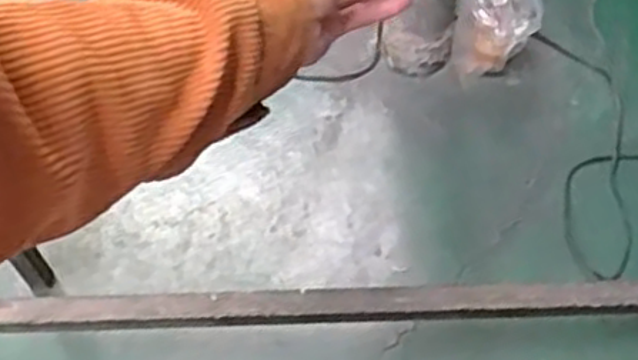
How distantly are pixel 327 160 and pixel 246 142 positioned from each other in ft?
0.455

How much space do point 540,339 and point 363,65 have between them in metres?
0.562

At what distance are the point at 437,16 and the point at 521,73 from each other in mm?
207

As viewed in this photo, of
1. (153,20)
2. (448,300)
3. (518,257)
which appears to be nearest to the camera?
(153,20)

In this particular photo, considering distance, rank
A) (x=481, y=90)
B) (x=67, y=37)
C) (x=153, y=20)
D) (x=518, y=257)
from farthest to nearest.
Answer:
(x=481, y=90) → (x=518, y=257) → (x=153, y=20) → (x=67, y=37)

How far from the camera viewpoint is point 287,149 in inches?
59.69

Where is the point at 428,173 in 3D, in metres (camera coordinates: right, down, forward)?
(0.177, -0.010, 1.463)

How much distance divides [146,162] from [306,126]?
43.87 inches

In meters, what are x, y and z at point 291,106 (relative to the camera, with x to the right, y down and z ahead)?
(-0.046, -0.125, 1.551)

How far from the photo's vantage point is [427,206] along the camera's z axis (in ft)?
4.703

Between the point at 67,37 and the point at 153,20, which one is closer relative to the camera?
the point at 67,37

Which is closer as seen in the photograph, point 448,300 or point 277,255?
point 448,300

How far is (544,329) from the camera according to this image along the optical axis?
130.4 cm

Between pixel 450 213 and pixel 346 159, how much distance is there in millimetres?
197

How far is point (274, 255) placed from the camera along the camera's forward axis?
4.611 feet

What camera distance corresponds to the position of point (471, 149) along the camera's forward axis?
57.89 inches

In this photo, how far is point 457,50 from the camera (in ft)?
5.051

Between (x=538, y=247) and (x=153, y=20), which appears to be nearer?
(x=153, y=20)

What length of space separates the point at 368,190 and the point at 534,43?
1.324ft

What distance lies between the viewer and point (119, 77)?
40.2 centimetres

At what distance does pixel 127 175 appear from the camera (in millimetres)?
424

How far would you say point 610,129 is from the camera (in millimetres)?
1483

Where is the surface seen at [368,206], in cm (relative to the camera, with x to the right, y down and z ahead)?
(7.9, 4.2, 144.2)
